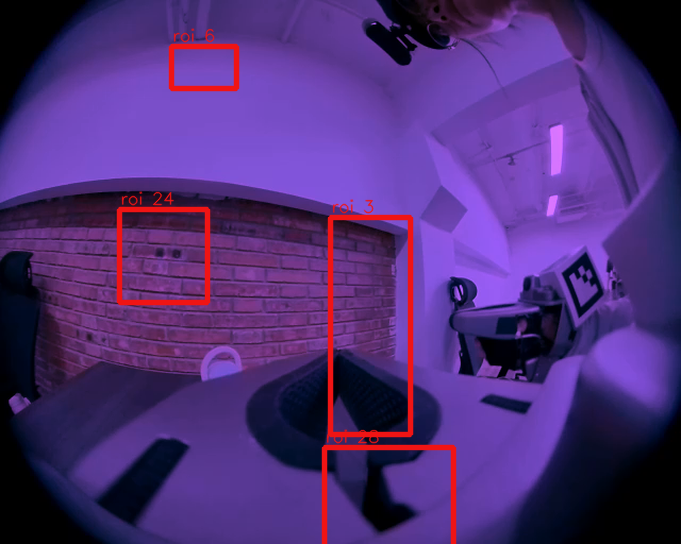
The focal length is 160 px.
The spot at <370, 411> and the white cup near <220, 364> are 12.5in apart.
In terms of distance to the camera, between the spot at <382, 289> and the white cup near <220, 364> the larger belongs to the spot at <382, 289>.
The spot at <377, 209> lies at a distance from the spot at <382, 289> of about 16.9in.
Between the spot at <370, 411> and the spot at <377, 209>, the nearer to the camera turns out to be the spot at <370, 411>.
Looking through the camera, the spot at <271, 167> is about 19.3in away.
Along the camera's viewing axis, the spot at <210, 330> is 18.2in out.
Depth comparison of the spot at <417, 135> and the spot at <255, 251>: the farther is the spot at <417, 135>.
